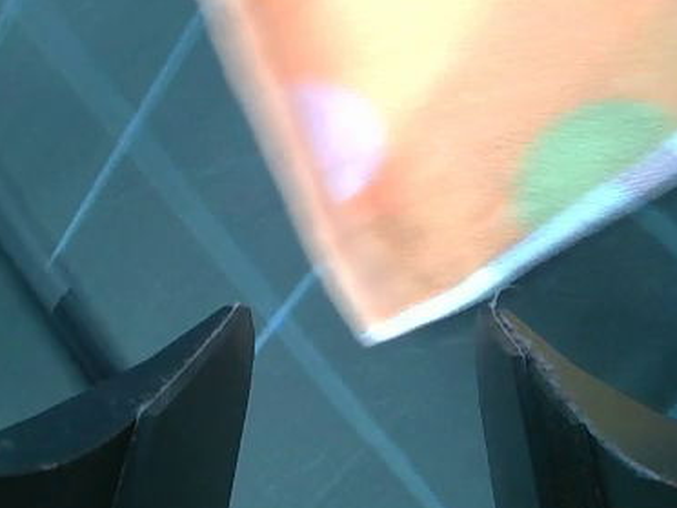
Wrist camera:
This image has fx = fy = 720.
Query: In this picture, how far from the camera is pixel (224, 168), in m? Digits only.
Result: 0.266
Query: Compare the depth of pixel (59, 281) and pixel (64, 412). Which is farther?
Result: pixel (59, 281)
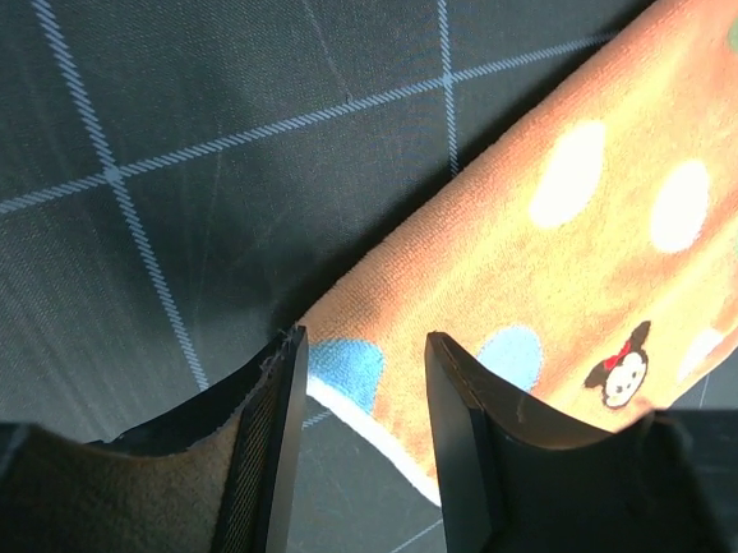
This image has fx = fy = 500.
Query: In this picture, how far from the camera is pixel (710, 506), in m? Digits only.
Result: 0.030
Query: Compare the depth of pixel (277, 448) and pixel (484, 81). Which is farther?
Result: pixel (484, 81)
